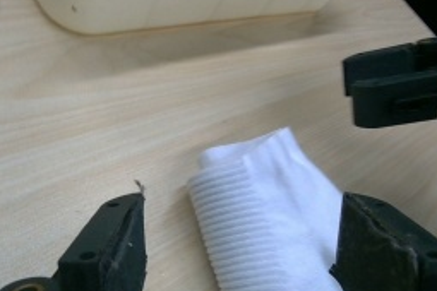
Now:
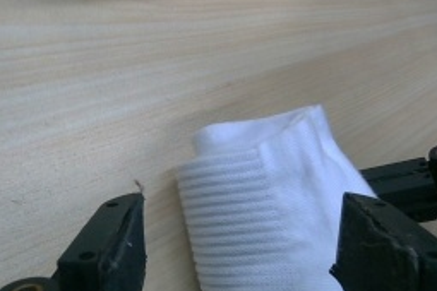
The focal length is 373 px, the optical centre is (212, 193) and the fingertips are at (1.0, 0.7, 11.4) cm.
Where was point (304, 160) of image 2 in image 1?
[275, 163]
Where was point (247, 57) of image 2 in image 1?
[238, 99]
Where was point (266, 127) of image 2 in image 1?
[249, 146]
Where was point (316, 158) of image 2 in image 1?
[283, 161]
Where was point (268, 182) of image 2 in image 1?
[251, 181]
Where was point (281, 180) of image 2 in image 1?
[260, 179]
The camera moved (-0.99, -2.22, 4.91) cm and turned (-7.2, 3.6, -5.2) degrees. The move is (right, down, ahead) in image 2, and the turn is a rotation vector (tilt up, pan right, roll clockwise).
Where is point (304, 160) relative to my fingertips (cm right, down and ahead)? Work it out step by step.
In image 1: (275, 163)
Lens distortion: small
Without the rotation = (275, 163) rotated by (7.2, -3.6, 5.2) degrees = (257, 120)
Shift in x = 257 − 304 = -47 px
Pixels from centre = 257 − 212 = 45 px
Depth = (focal length × move right − pixels from centre × move ahead) ÷ shift = (373 × (-0.99) − 45 × 4.91) ÷ (-47) = (-369.27 − 220.95) ÷ (-47) = -590.22 ÷ (-47) = 12.6 cm
Right of the camera = (x − centre x) × depth ÷ focal length = (304 − 212) × 12.6 ÷ 373 = 3.1 cm
Down from the camera = (y − centre y) × depth ÷ focal length = (160 − 193) × 12.6 ÷ 373 = -1.1 cm
From the fingertips = (right, down, depth) − fingertips = (3.1, -1.1, 12.6) − (1.0, 0.7, 11.4) = (2.1, -1.8, 1.2) cm
Between the fingers? no
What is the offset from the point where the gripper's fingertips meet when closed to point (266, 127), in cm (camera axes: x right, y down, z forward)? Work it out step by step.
In image 1: (249, 146)
Lens distortion: small
Without the rotation = (249, 146) rotated by (7.2, -3.6, 5.2) degrees = (232, 100)
Shift in x = 232 − 266 = -34 px
Pixels from centre = 232 − 212 = 20 px
Depth = (focal length × move right − pixels from centre × move ahead) ÷ shift = (373 × (-0.99) − 20 × 4.91) ÷ (-34) = (-369.27 − 98.2) ÷ (-34) = -467.47 ÷ (-34) = 13.7 cm
Right of the camera = (x − centre x) × depth ÷ focal length = (266 − 212) × 13.7 ÷ 373 = 2.0 cm
Down from the camera = (y − centre y) × depth ÷ focal length = (127 − 193) × 13.7 ÷ 373 = -2.4 cm
From the fingertips = (right, down, depth) − fingertips = (2.0, -2.4, 13.7) − (1.0, 0.7, 11.4) = (1.0, -3.1, 2.3) cm
Between the fingers? no
